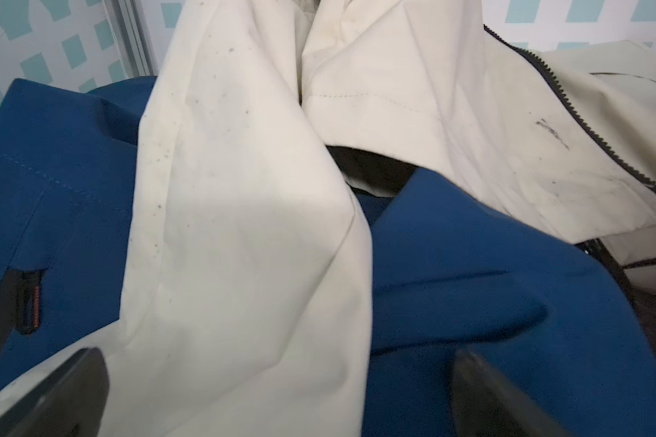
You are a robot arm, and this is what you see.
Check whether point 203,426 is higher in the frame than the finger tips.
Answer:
No.
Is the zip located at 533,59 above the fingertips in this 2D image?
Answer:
Yes.
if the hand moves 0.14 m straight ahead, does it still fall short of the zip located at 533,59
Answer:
yes
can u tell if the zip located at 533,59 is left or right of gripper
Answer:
Relative to my fingers, the zip located at 533,59 is on my right.
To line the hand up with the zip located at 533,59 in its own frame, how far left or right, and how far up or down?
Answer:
The in-plane displacement from the gripper axis to the zip located at 533,59 amounts to 0.194 m right and 0.032 m up.
